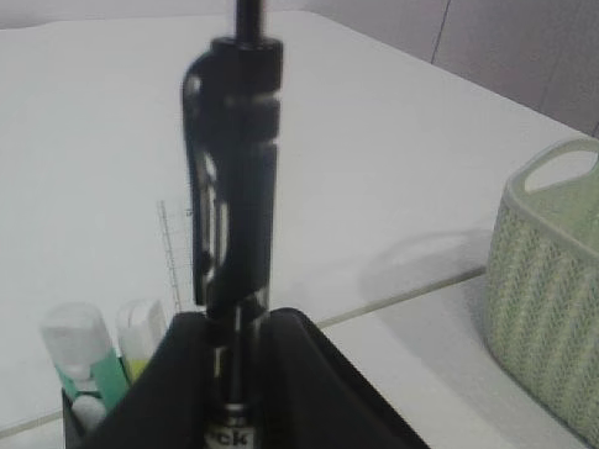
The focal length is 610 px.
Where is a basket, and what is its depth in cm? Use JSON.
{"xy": [551, 323], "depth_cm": 27.1}
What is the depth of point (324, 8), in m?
0.962
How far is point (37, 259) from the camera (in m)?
0.361
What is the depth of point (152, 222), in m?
0.405
